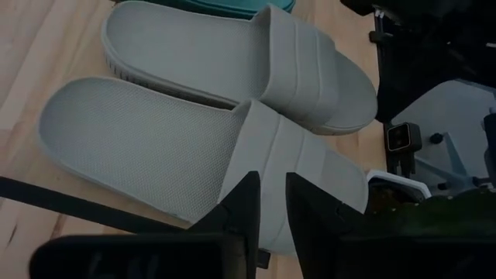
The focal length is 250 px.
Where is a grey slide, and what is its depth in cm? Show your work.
Pixel: (218, 61)
Edge pixels: (106, 20), (374, 90)
Span in pixels = sqrt((374 - 106)^2 + (90 - 20)^2) = 277 px
True span: about 25.9 cm
Distance = focal length * true span / span in pixels = 250 * 25.9 / 277 = 23.4 cm
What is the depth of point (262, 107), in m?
0.19
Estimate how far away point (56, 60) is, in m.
0.36
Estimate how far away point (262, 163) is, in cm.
17.3
